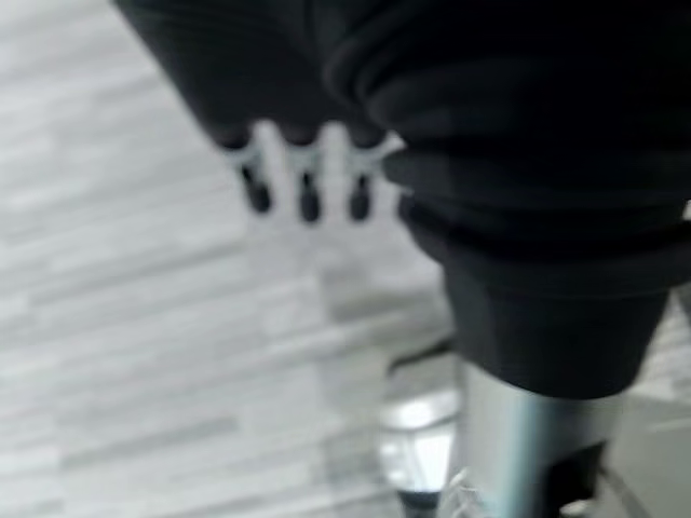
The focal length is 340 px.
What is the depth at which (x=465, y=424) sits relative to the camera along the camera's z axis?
23.2cm

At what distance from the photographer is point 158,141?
0.684m

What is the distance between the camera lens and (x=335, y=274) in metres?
0.628

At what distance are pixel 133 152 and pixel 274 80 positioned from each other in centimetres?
73.2

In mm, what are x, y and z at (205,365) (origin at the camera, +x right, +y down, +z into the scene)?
(-266, 157, 612)

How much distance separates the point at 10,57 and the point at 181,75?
104.5cm

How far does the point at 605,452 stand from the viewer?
21.1 centimetres

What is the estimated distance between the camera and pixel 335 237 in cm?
63.8

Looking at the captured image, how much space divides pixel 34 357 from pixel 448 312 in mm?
773

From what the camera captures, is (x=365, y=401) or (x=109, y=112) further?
(x=109, y=112)

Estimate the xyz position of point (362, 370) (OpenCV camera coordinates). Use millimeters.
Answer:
(16, 165, 601)

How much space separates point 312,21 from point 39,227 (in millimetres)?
838

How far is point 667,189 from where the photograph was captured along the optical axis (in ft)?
0.398

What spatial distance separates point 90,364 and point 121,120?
487 millimetres

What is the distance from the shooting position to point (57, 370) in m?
0.623

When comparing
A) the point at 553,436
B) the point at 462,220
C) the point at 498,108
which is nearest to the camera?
the point at 498,108

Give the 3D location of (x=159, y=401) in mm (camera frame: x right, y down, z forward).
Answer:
(-346, 221, 606)

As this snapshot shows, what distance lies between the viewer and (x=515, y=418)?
196mm

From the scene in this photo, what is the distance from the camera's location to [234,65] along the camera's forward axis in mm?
97

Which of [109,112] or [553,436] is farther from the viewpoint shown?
[109,112]

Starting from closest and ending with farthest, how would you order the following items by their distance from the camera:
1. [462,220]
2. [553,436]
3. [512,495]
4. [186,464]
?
1. [462,220]
2. [553,436]
3. [512,495]
4. [186,464]

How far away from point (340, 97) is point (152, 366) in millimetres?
640

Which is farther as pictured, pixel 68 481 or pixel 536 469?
pixel 68 481
